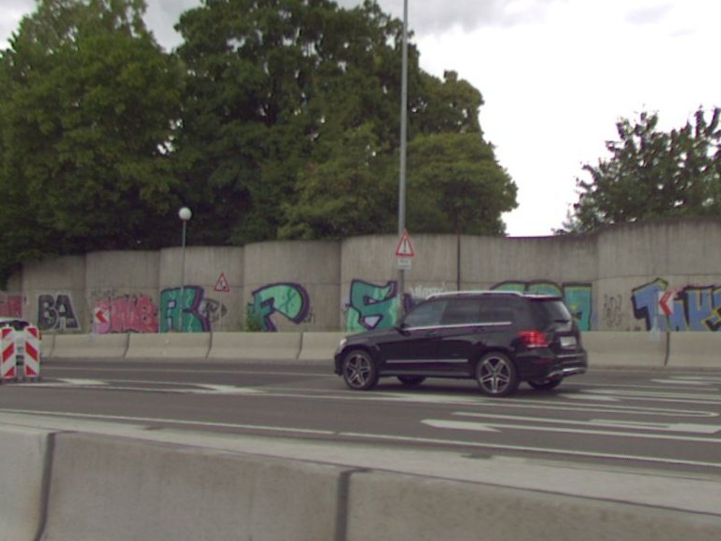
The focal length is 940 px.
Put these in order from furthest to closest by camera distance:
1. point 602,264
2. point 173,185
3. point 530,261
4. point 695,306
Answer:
point 173,185 > point 530,261 > point 602,264 > point 695,306

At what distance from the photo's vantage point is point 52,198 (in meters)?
39.2

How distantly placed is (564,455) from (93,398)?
31.8 feet

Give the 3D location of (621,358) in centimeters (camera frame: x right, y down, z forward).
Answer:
(382, 125, 1385)

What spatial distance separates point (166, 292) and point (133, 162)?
574cm

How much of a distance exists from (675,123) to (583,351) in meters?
24.6

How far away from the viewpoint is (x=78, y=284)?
138ft

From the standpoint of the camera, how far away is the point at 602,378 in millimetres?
13761

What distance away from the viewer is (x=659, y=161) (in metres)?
33.9

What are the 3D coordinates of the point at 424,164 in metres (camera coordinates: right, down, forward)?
(2.13, -3.44, 31.63)

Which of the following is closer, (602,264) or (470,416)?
(470,416)

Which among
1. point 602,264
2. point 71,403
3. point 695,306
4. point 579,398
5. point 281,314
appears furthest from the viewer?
point 281,314

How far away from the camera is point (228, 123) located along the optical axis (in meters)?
44.3

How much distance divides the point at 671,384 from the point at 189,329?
909 inches

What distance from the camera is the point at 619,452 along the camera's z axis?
9172 mm

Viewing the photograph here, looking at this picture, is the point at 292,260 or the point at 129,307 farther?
the point at 129,307

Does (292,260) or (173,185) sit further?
(173,185)

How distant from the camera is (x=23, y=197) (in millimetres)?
40925

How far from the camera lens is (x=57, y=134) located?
128 feet

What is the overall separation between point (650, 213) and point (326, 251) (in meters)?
11.1

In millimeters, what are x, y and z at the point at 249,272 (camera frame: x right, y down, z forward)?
(-4143, 64, 34840)

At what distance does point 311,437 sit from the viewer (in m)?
10.6

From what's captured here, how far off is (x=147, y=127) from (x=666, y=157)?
878 inches
